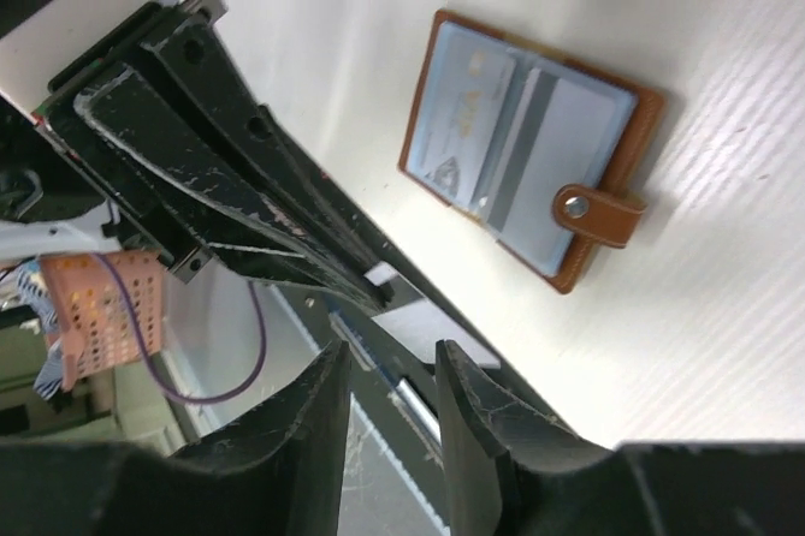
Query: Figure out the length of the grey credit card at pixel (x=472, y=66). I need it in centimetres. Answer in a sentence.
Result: Measured end to end, the grey credit card at pixel (x=472, y=66) is approximately 9.2 cm.
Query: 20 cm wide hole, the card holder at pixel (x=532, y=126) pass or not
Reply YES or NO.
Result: YES
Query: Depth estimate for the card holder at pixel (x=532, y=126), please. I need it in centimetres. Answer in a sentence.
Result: The card holder at pixel (x=532, y=126) is at a depth of 26.3 cm.
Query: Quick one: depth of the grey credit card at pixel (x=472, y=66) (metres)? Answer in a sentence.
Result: The depth of the grey credit card at pixel (x=472, y=66) is 0.289 m.
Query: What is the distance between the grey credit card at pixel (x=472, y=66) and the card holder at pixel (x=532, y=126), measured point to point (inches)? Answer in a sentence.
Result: The distance of the grey credit card at pixel (x=472, y=66) from the card holder at pixel (x=532, y=126) is about 2.2 in.
